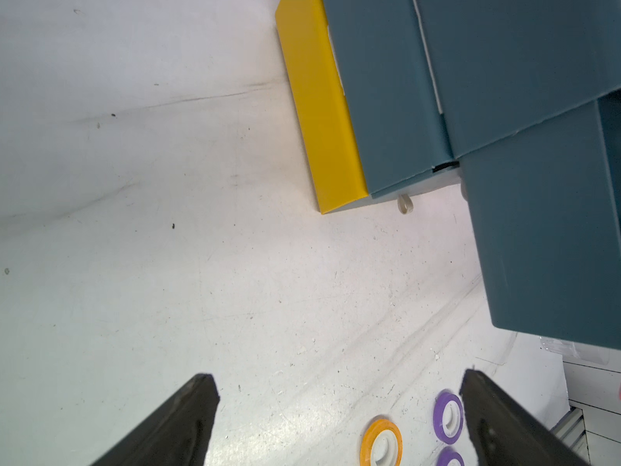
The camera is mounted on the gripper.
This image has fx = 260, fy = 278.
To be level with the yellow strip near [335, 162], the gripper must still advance 17 centimetres.
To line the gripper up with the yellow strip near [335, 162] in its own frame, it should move 1 centimetre right and 4 centimetres up.
